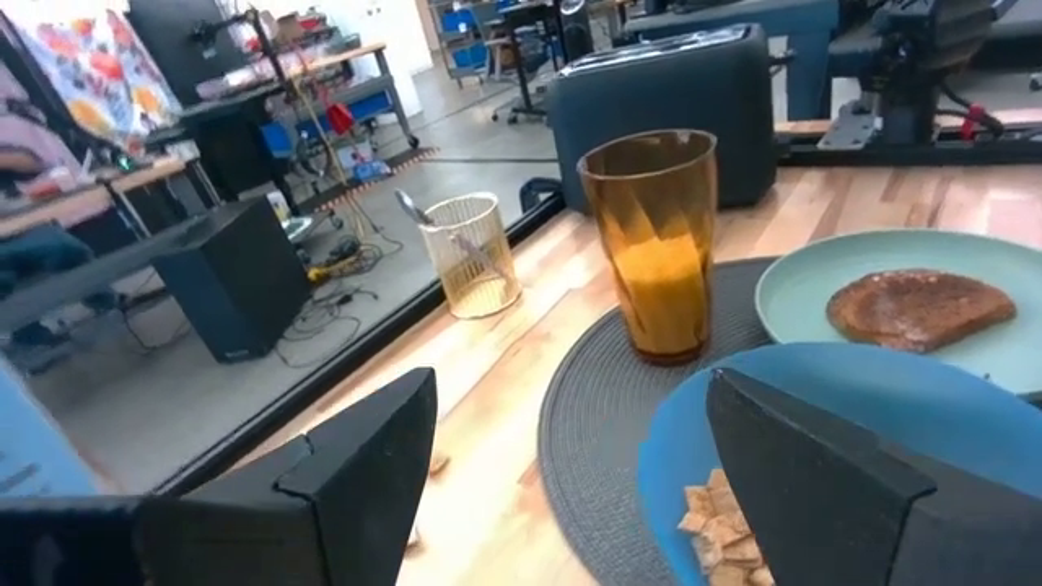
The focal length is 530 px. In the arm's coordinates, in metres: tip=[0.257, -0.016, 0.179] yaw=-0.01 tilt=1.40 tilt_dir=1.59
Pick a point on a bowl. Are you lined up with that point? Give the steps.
Bowl: at (917, 414)
Going straight down, the gripper lands: below the image
Gap right in the image: about 0.166 m
Gap up in the image: about 0.117 m
Image right, in the arm's axes = (cos(yaw), sin(yaw)) = (cos(-0.01), sin(-0.01)) = (1.000, -0.010)
Image up, in the arm's axes = (-sin(yaw), cos(yaw)) = (0.010, 1.000)
Move = gap right * image right + gap up * image up = 0.166 * (1.000, -0.010) + 0.117 * (0.010, 1.000) = (0.167, 0.115) m
New position = tip + move = (0.257, -0.016) + (0.167, 0.115) = (0.424, 0.099) m
Length of the move = sqrt(0.167^2 + 0.115^2) = 0.203 m
Lined up (within 0.02 m)? 0.203 >= 0.02, so no
